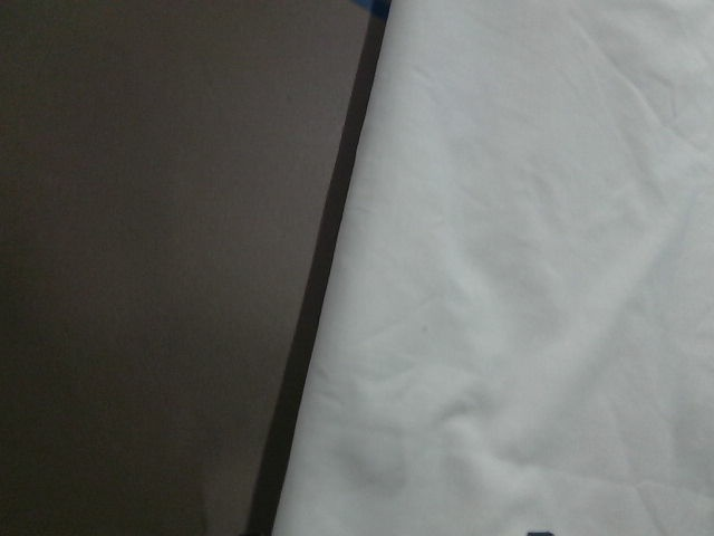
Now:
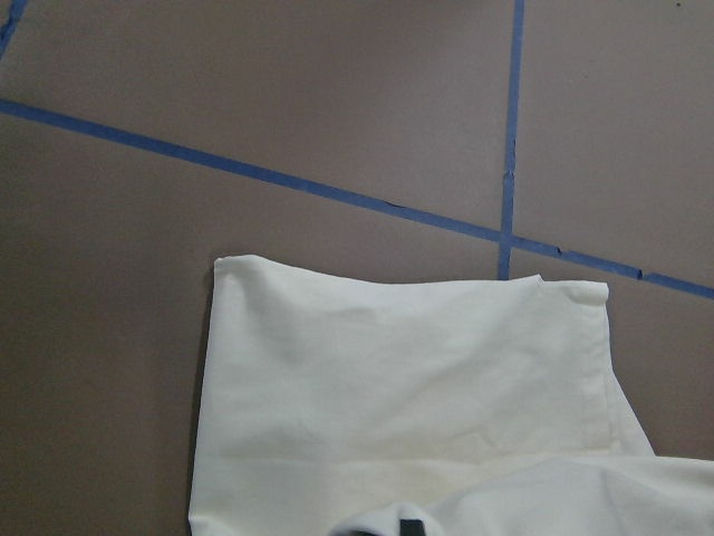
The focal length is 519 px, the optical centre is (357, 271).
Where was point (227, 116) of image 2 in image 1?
out of view
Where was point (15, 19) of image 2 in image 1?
out of view
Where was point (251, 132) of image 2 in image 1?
out of view
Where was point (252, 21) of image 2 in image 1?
out of view
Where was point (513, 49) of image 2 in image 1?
out of view
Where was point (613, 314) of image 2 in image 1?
out of view
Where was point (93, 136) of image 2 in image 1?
out of view
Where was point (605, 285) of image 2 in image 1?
out of view
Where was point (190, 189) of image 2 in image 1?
out of view
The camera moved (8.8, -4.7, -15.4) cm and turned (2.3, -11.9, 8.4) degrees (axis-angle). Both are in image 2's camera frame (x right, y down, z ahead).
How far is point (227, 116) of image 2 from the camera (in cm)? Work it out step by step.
Same point in image 1: out of view, so can't triangulate
Depth ≈ 39.3 cm
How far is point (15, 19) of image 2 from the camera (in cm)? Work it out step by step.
Same point in image 1: out of view, so can't triangulate
Depth ≈ 37.6 cm
